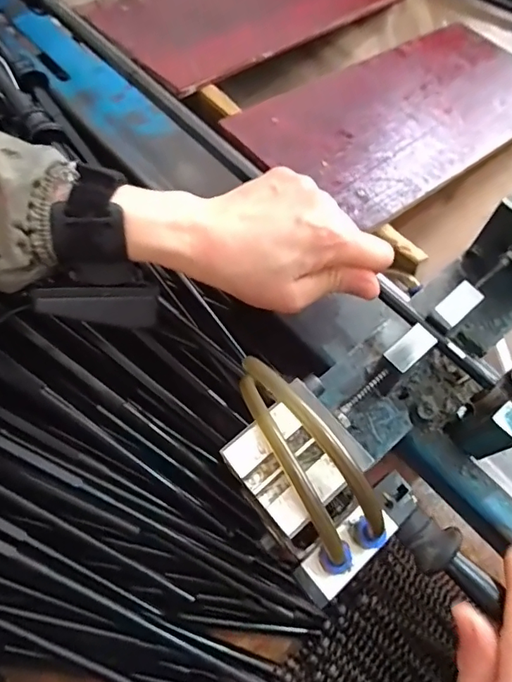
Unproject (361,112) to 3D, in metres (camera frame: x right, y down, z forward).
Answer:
(0.100, -0.217, 0.450)

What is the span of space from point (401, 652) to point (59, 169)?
34.3 centimetres

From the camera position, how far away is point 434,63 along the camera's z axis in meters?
0.502

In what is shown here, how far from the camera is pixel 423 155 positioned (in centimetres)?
42.2

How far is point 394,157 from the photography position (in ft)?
1.381

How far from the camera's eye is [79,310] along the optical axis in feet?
0.920

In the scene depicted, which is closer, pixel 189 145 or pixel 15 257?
pixel 15 257

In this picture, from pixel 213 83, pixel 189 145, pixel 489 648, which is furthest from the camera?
pixel 213 83

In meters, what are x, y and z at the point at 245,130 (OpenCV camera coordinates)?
(-0.009, -0.185, 0.420)

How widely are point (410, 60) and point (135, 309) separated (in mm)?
420

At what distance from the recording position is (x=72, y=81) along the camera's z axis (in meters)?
0.442

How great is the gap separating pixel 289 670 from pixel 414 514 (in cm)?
13.5

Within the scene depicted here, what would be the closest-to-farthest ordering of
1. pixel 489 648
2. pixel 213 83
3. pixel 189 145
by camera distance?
pixel 489 648, pixel 189 145, pixel 213 83

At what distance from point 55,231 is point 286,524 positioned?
0.594 feet

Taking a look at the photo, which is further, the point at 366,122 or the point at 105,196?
the point at 366,122

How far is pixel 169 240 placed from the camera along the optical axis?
0.844ft

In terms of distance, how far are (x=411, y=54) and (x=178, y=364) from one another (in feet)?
1.393

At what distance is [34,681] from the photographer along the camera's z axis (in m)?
0.340

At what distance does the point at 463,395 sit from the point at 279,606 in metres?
0.184

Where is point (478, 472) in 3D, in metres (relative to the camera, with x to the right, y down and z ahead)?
(0.137, 0.081, 0.295)

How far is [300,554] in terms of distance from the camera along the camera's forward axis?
0.248m

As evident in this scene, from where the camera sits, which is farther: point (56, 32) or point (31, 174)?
point (56, 32)

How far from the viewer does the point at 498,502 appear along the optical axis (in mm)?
290
